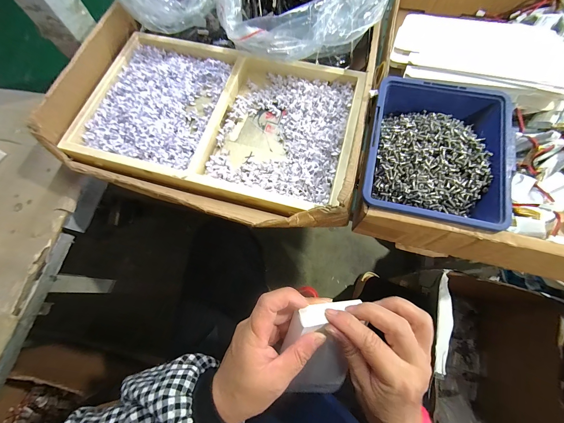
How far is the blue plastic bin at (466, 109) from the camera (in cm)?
24.2
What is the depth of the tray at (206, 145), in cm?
29.3
